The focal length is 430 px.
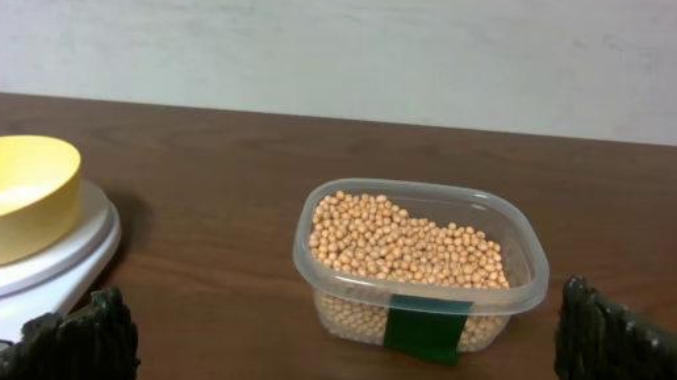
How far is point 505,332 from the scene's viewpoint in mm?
304

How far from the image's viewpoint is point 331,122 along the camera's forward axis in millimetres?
598

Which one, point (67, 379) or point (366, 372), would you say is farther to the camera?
point (366, 372)

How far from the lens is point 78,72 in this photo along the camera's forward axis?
0.601 meters

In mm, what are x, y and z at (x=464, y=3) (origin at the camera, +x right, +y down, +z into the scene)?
(160, -236, 531)

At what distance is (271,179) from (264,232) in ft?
0.298

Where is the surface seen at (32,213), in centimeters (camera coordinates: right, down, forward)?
(-19.5, 1.5, 26.9)

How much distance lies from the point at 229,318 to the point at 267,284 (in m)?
0.041

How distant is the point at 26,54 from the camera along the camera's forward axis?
59.0 centimetres

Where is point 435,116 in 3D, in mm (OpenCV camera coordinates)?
(140, -106, 612)

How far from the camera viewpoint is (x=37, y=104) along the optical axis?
62.1cm

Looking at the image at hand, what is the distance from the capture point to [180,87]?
0.606 meters

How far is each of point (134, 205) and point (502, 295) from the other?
1.127 ft

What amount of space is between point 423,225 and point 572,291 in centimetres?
23.1

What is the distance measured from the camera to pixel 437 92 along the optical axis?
59.3cm

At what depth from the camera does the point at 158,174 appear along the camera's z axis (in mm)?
465

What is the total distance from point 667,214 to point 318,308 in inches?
14.98

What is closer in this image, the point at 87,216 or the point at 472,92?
the point at 87,216

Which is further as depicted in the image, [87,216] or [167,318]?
[87,216]

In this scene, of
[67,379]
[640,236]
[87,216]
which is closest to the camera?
[67,379]

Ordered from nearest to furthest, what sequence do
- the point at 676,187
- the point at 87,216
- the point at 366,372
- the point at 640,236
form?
the point at 366,372 < the point at 87,216 < the point at 640,236 < the point at 676,187

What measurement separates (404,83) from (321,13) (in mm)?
145

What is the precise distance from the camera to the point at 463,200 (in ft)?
1.072
